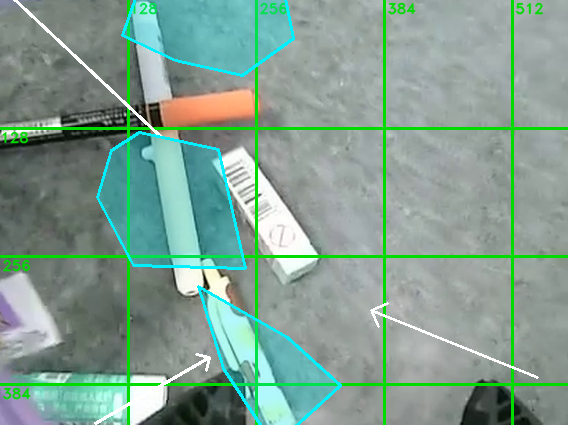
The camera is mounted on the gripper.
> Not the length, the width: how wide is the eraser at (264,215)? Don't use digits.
Eighteen millimetres.
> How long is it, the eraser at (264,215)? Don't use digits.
Sixty-four millimetres.
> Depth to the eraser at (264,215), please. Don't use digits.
Two hundred sixty-four millimetres.
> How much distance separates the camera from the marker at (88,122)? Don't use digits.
Two hundred sixty-five millimetres.
